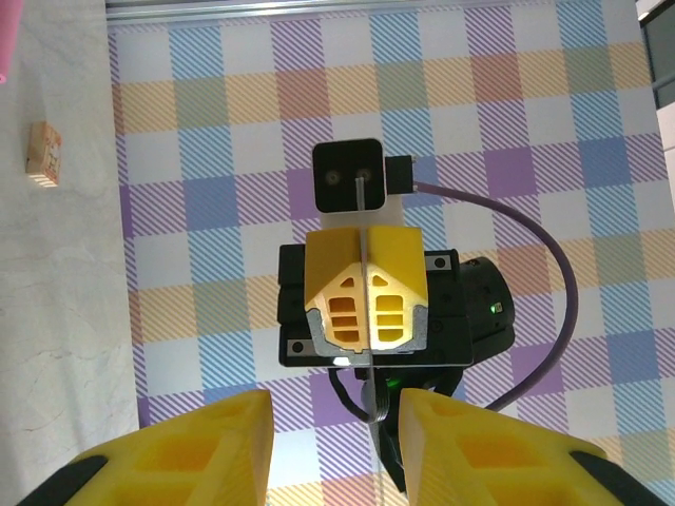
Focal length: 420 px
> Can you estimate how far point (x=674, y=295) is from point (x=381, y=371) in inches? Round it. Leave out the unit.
29
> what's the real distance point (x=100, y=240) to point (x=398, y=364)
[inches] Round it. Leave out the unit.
19
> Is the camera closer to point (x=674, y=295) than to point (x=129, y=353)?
nope
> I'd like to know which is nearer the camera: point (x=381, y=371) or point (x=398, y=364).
point (x=398, y=364)
